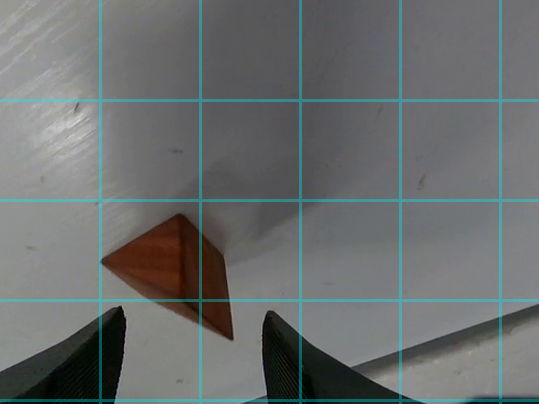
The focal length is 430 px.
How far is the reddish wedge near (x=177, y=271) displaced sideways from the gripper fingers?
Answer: Left: 4 millimetres.
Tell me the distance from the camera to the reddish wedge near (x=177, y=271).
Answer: 140 millimetres.
